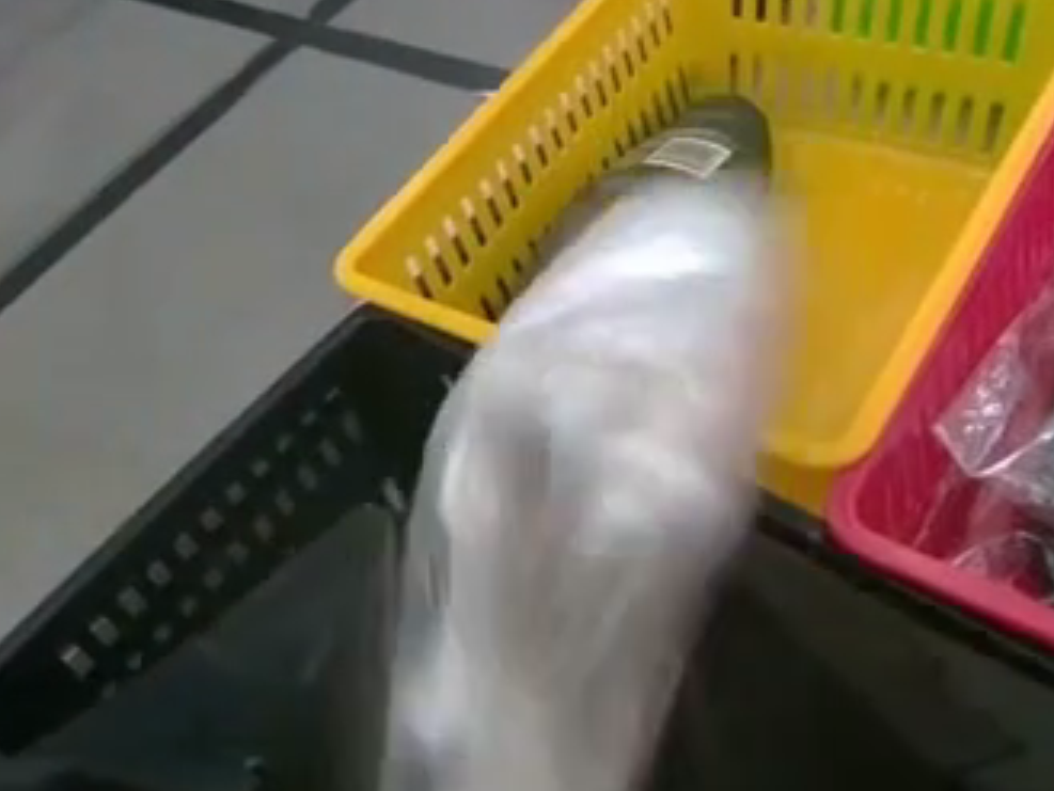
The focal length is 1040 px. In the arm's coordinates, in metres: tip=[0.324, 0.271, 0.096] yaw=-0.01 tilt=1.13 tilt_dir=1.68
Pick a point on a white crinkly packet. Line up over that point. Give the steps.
White crinkly packet: pixel (594, 523)
Going straight down, the gripper lands at: (551, 553)
Offset right in the picture ≈ 0.007 m
Offset up in the picture ≈ -0.011 m (measured parallel to the ground, though from here the point appears above the landing spot)
Picture right, in the arm's axes = (cos(yaw), sin(yaw)) = (cos(-0.01), sin(-0.01)) = (1.000, -0.010)
Picture up, in the arm's axes = (-sin(yaw), cos(yaw)) = (0.010, 1.000)
Move = offset right * picture right + offset up * picture up = 0.007 * (1.000, -0.010) + (-0.011) * (0.010, 1.000) = (0.007, -0.011) m
Goal = tip + move = (0.324, 0.271) + (0.007, -0.011) = (0.331, 0.260) m
Distance to move = sqrt(0.007^2 + (-0.011)^2) = 0.013 m
Lined up before moving (within 0.02 m)? 0.013 < 0.02, so yes
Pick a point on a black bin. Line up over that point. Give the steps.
Black bin: pixel (193, 571)
Going straight down, the gripper lands at: (551, 553)
Offset right in the picture ≈ -0.078 m
Offset up in the picture ≈ 0.048 m
Picture right, in the arm's axes = (cos(yaw), sin(yaw)) = (cos(-0.01), sin(-0.01)) = (1.000, -0.010)
Picture up, in the arm's axes = (-sin(yaw), cos(yaw)) = (0.010, 1.000)
Move = offset right * picture right + offset up * picture up = -0.078 * (1.000, -0.010) + 0.048 * (0.010, 1.000) = (-0.078, 0.049) m
Goal = tip + move = (0.324, 0.271) + (-0.078, 0.049) = (0.246, 0.320) m
Distance to move = sqrt((-0.078)^2 + 0.049^2) = 0.092 m
Lined up before moving (within 0.02 m)? 0.092 >= 0.02, so no
